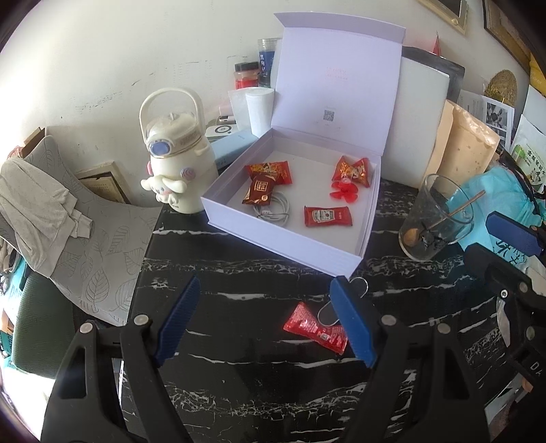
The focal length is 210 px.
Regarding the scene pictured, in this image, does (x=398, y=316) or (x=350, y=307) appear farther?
(x=398, y=316)

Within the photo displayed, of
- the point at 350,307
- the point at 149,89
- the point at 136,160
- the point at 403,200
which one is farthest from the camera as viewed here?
the point at 136,160

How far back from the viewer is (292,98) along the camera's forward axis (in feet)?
1.130

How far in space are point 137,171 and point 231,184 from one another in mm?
611

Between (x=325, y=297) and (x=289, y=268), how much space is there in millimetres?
59

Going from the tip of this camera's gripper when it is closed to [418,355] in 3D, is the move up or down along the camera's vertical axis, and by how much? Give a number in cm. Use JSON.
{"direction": "down", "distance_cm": 1.8}

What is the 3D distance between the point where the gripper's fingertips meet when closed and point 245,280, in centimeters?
13.7

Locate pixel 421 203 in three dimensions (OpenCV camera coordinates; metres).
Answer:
(0.190, -0.018, 0.204)

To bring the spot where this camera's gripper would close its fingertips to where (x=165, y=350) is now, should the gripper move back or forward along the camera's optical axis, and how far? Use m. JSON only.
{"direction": "back", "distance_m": 0.072}

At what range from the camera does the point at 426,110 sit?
0.250m

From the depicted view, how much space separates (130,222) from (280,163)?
653mm

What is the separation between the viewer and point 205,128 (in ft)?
0.843

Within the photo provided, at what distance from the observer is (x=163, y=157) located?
239 mm

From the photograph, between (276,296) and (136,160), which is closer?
(276,296)

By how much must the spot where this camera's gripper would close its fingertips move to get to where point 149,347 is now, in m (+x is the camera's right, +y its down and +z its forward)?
(-0.040, 0.010, -0.076)

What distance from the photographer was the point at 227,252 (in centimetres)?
28.5

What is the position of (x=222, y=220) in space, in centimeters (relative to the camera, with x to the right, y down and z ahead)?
(-6.1, 0.2, 28.9)

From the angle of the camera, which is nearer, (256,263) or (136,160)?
(256,263)

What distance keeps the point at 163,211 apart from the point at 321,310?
30.1 cm

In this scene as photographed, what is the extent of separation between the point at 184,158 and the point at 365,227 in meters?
0.257

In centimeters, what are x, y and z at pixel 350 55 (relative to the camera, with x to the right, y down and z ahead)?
(14.5, -28.1, 25.7)

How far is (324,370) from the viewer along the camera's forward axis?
18.0 cm

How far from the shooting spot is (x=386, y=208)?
0.319 meters

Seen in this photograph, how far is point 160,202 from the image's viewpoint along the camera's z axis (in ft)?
2.739

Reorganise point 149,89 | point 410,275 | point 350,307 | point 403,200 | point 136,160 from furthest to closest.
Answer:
point 136,160, point 149,89, point 403,200, point 410,275, point 350,307

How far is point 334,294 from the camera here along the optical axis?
10.4 centimetres

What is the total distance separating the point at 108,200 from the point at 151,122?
0.794 metres
